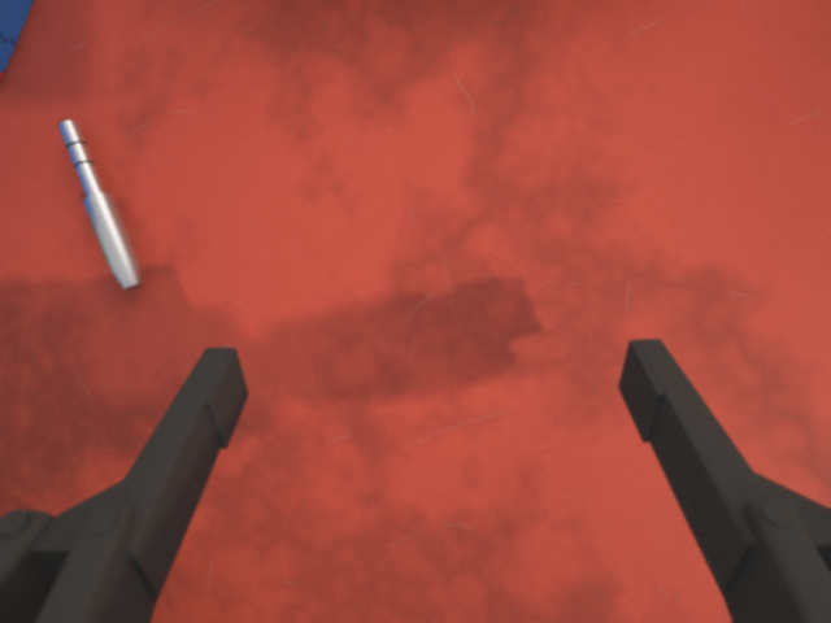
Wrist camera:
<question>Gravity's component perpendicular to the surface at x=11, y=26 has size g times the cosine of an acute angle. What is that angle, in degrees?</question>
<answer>79 deg</answer>
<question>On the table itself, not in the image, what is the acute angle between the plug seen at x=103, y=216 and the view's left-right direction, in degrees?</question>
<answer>66 deg</answer>
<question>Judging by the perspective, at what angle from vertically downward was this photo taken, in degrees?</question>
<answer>10 deg</answer>
